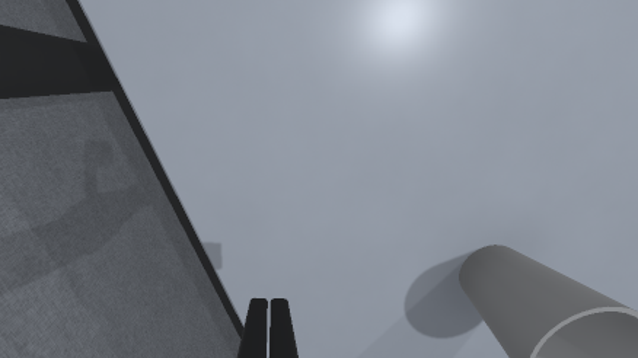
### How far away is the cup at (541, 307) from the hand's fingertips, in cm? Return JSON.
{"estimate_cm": 18.5}

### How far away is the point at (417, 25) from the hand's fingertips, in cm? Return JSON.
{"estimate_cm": 22.5}

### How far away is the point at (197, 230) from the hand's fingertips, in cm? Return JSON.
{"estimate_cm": 18.1}

